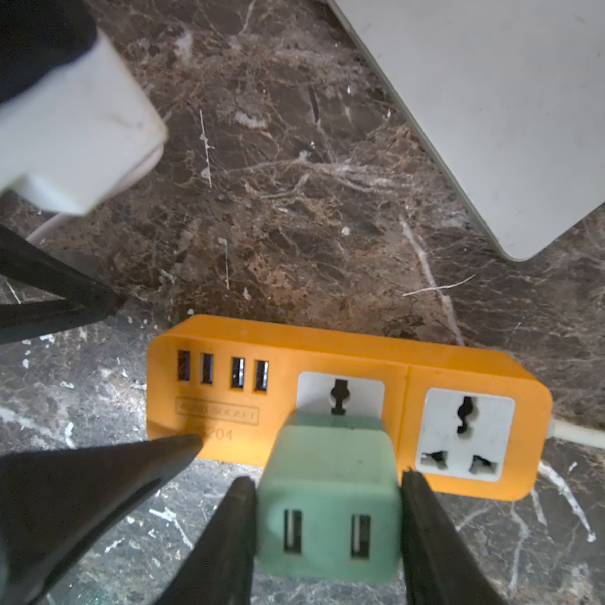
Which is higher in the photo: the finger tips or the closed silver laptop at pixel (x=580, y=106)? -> The closed silver laptop at pixel (x=580, y=106).
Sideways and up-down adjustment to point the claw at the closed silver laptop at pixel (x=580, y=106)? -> Right 4.2 inches / up 3.6 inches.
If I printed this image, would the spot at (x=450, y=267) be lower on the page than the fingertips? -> No.
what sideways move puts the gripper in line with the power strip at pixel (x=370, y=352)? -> Right 0.6 inches.
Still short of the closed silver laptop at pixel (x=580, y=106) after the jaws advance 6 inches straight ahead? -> No.
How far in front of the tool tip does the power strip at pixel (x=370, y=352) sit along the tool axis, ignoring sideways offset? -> About 2.0 inches.
